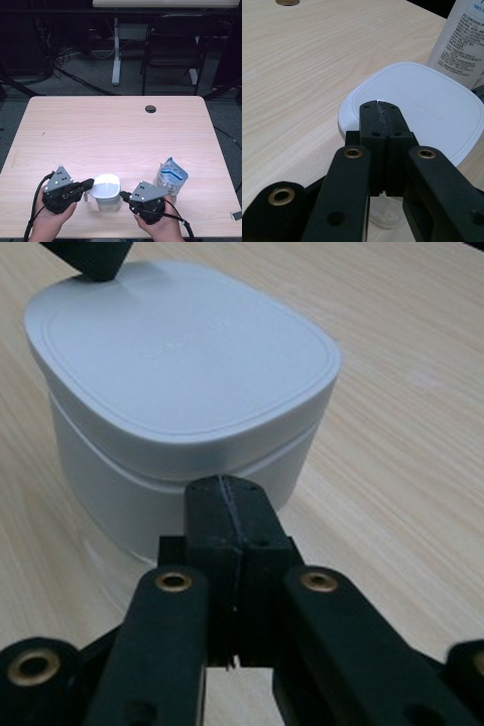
How far off is the spot at pixel (263, 388) from whoever took this picture (cm)? A rough figure will do. 11 cm.
In three-dimensional space, how far apart are the rounded lid at (180, 363) and the spot at pixel (162, 628) (cm)? A rough figure will do. 7 cm.
how far away is the rounded lid at (180, 363) from the camera in this shot
Answer in cm. A rough figure will do. 11 cm.
